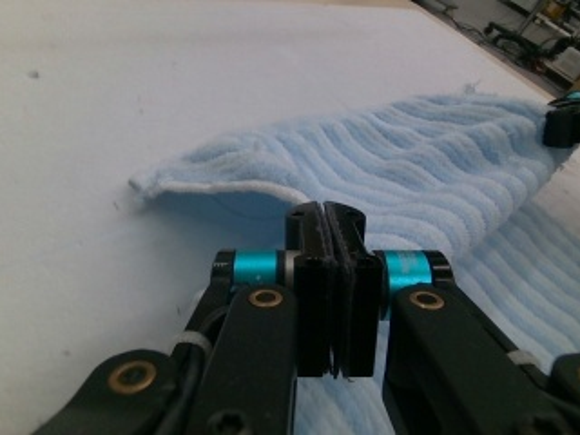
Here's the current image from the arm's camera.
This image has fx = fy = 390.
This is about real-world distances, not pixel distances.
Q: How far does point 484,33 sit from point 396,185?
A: Somewhere around 367.9 cm.
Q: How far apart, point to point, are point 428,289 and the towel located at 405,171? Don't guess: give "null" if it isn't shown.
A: ~14.1 cm
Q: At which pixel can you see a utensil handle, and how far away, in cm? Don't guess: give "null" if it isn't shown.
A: null
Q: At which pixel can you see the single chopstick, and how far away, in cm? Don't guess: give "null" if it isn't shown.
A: null
